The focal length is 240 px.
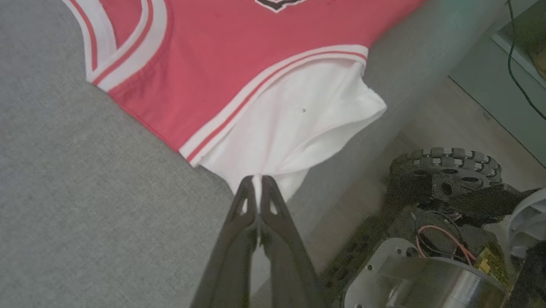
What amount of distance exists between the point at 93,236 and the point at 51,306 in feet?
0.153

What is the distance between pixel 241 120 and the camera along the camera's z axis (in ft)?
0.523

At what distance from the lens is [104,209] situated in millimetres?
150

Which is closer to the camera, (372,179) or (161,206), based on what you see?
(161,206)

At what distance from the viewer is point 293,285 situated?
0.062m

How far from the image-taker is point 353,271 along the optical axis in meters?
0.420

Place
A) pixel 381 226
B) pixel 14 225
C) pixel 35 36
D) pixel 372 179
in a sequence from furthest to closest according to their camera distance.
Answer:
pixel 372 179 > pixel 381 226 > pixel 35 36 > pixel 14 225

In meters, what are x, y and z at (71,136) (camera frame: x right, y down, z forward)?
(-0.136, -0.012, 0.153)

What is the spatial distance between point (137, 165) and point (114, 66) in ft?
0.250

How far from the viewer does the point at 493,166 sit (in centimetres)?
45.4

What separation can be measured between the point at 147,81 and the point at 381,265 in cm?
43.3

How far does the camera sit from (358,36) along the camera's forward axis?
0.683ft

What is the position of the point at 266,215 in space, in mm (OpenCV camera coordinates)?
(-2, 21, 82)

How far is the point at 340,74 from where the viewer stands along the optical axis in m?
0.159

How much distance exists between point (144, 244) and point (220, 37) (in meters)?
0.165

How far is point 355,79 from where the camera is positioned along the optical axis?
0.159m

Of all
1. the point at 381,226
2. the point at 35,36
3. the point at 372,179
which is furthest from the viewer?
the point at 372,179

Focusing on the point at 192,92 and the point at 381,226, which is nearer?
the point at 192,92

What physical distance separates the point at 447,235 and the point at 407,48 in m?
0.352

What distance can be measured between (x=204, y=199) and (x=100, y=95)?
10.4 cm

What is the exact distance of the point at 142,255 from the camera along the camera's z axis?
0.153m

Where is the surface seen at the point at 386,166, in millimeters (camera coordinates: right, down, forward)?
(289, 33, 637)

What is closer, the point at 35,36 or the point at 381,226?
the point at 35,36
